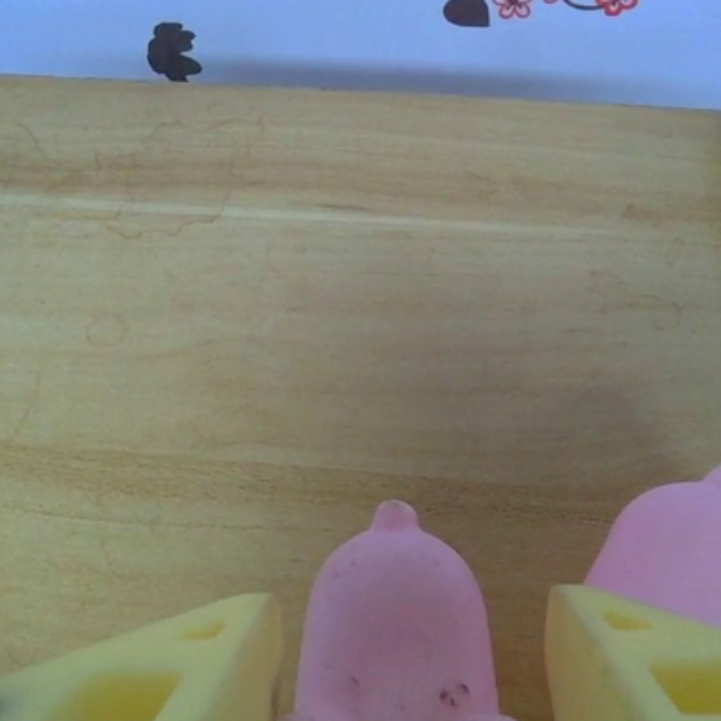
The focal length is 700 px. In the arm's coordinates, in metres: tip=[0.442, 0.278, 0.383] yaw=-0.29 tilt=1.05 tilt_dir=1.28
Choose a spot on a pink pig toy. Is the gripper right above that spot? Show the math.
Pink pig toy: pixel (689, 551)
Going straight down, the gripper lands at: (415, 621)
Offset right in the picture ≈ 0.043 m
Offset up in the picture ≈ 0.012 m
Picture right, in the arm's axes = (cos(yaw), sin(yaw)) = (cos(-0.29), sin(-0.29)) = (0.958, -0.286)
Picture up, in the arm's axes = (-sin(yaw), cos(yaw)) = (0.286, 0.958)
Move = offset right * picture right + offset up * picture up = 0.043 * (0.958, -0.286) + 0.012 * (0.286, 0.958) = (0.045, -0.001) m
New position = tip + move = (0.442, 0.278) + (0.045, -0.001) = (0.487, 0.277) m
Length of the move = sqrt(0.045^2 + (-0.001)^2) = 0.045 m
Lined up (within 0.02 m)? 0.045 >= 0.02, so no
